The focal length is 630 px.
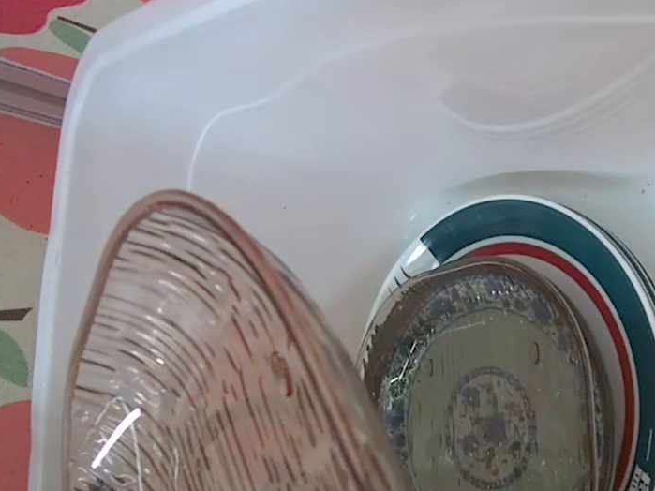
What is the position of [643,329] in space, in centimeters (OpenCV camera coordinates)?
(12.4, 3.0, 22.5)

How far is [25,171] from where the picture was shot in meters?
0.69

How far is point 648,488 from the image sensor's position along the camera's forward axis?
0.703ft

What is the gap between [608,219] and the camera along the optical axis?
0.926 ft

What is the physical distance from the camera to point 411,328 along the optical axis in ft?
1.03

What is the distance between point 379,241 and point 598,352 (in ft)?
0.52

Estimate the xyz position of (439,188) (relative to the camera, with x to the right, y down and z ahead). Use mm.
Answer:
(63, -29, 347)

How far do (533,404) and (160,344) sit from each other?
0.17 meters

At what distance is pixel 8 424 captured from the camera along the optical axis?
66.8 cm

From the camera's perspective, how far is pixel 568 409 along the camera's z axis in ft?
0.80

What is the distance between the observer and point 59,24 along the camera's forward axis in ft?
1.81

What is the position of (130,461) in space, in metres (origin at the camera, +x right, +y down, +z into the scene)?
(-0.048, 0.052, 0.170)

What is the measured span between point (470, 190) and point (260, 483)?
9.22 inches

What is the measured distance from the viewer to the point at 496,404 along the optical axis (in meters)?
0.28

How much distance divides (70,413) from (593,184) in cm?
23.3

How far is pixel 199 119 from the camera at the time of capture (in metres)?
0.38
